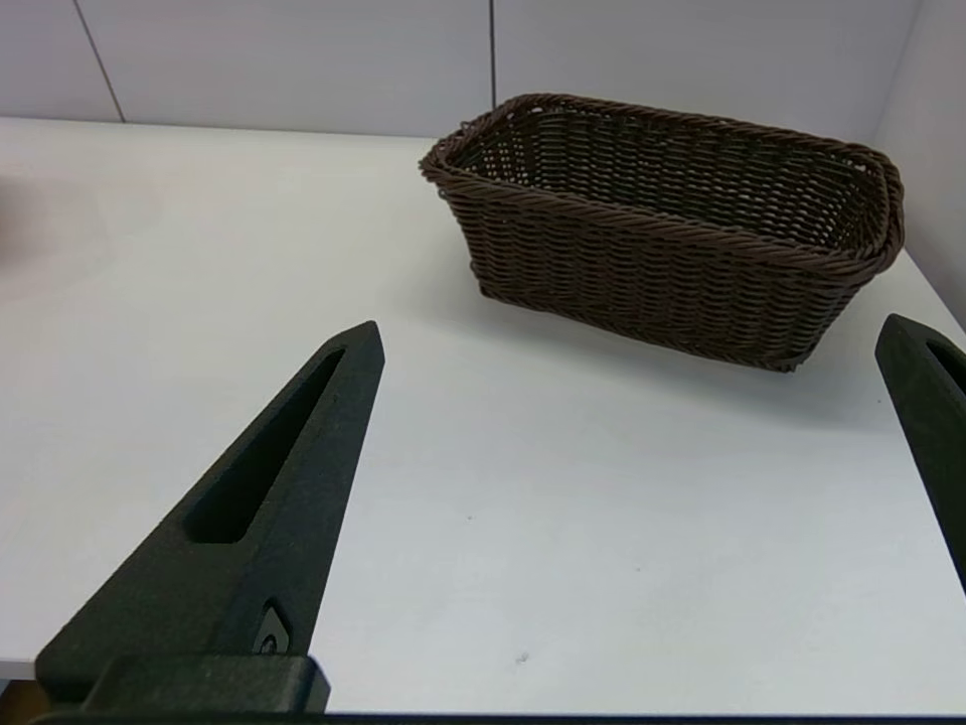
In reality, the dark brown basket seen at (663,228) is 26.2 centimeters wide.
